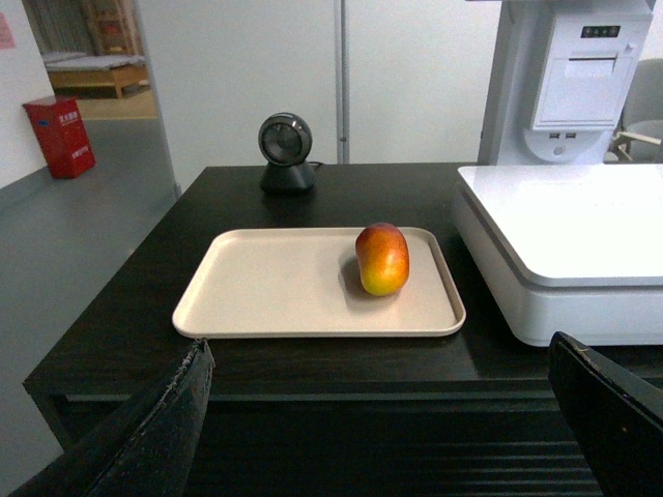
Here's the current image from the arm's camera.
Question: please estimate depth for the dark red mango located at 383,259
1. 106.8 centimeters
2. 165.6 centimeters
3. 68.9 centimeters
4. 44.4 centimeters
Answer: 4

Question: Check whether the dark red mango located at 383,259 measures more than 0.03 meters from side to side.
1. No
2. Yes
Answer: 2

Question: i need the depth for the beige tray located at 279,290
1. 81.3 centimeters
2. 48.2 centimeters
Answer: 2

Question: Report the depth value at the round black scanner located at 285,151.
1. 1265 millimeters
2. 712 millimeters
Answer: 2

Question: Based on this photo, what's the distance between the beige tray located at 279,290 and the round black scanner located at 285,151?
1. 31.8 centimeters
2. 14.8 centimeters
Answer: 1

